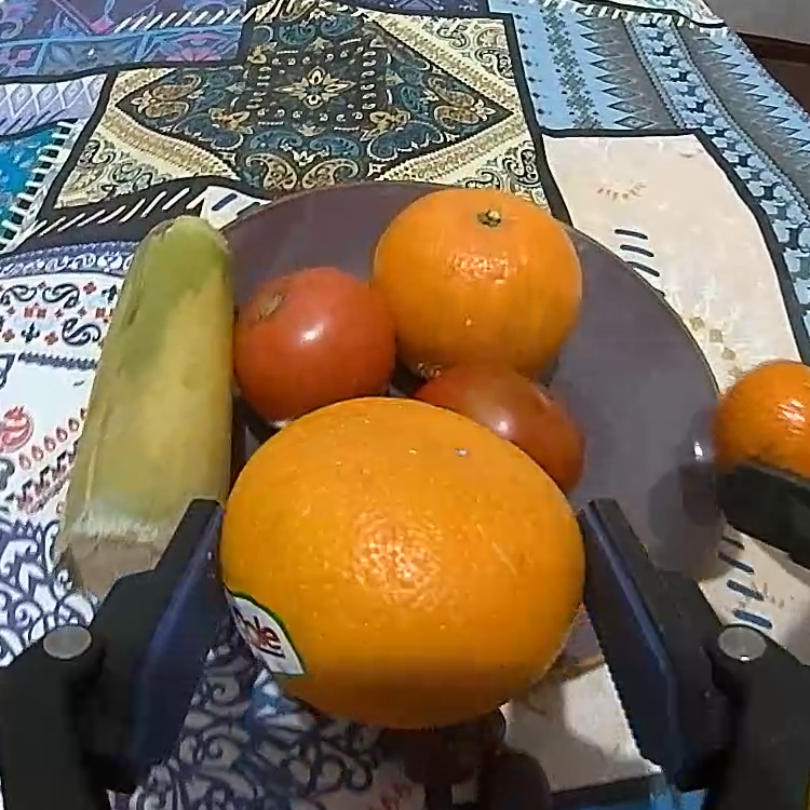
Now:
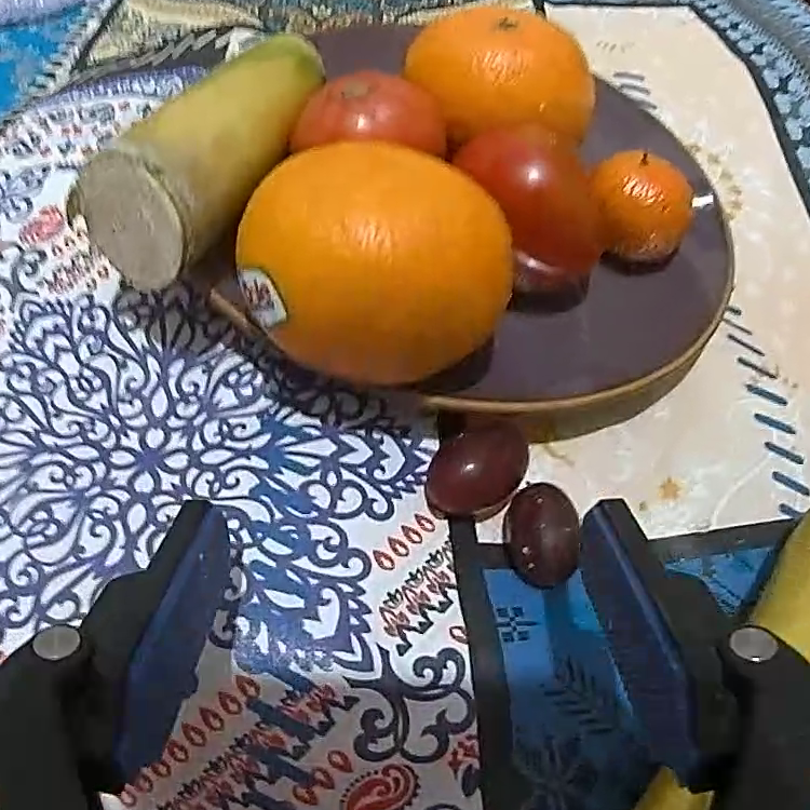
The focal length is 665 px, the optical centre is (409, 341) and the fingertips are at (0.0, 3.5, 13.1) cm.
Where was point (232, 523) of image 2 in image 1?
[218, 795]
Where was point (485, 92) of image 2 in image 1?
[463, 307]
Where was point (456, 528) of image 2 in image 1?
[432, 795]
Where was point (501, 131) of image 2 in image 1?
[479, 359]
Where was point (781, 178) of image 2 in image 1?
[786, 350]
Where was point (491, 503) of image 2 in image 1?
[466, 773]
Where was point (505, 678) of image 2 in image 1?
out of view
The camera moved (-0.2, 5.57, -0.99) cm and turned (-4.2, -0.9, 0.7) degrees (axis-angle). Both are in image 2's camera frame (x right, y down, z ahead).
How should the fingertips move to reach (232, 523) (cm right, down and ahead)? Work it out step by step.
Match in image 1: (218, 795)
Lens distortion: too large to triangulate
Estimated depth ≈ 14.3 cm
Right of the camera ≈ -4.0 cm
Down from the camera ≈ 4.1 cm
Offset = (right, down, depth) − fingertips = (-4.0, 4.1, 14.3) − (0.0, 3.5, 13.1) = (-4.0, 0.6, 1.2) cm
Is that point where the fingertips would close? maybe
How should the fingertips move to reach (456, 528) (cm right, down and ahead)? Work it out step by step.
Match in image 1: (432, 795)
Lens distortion: too large to triangulate
Estimated depth ≈ 15.1 cm
Right of the camera ≈ 1.1 cm
Down from the camera ≈ 4.4 cm
Offset = (right, down, depth) − fingertips = (1.1, 4.4, 15.1) − (0.0, 3.5, 13.1) = (1.1, 0.9, 2.0) cm
Is that point where the fingertips would close? no
